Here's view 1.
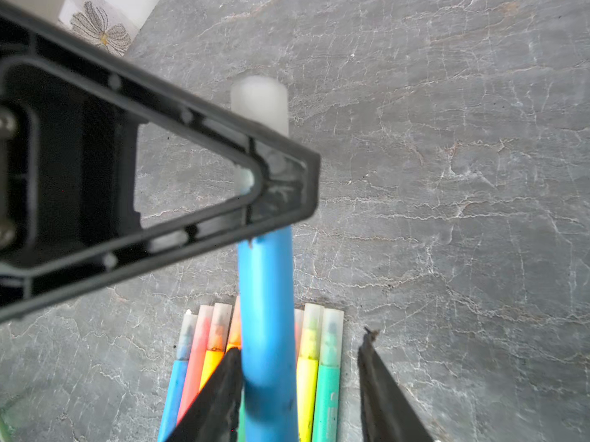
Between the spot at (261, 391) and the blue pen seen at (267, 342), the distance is 1.5 cm.
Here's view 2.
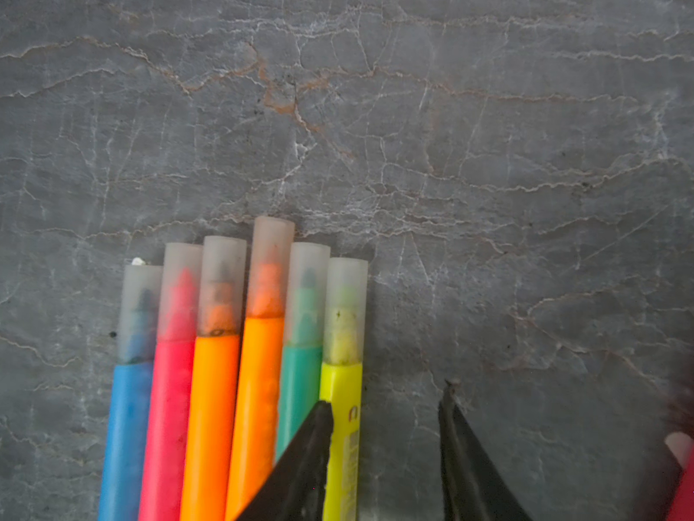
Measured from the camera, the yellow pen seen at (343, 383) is 10.4 cm away.
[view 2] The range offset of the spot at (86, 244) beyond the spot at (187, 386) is 3.0 cm.
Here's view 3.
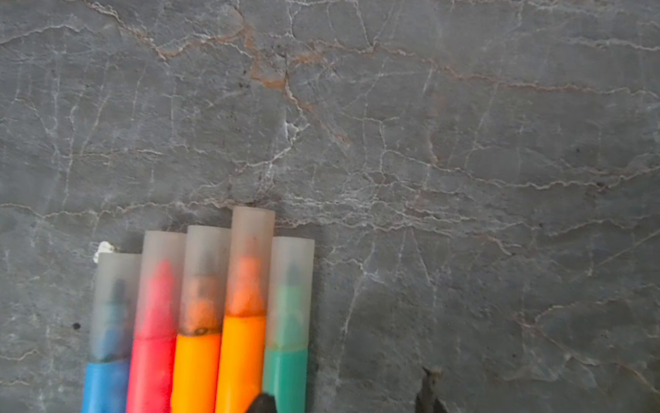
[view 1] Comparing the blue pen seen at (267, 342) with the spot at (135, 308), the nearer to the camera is the blue pen seen at (267, 342).
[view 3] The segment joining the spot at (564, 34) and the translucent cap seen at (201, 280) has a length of 15.9 cm.
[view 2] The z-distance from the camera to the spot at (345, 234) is 12.2 cm.
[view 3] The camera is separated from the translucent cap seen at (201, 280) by 12.6 cm.
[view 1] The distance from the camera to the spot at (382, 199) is 23.2 cm.
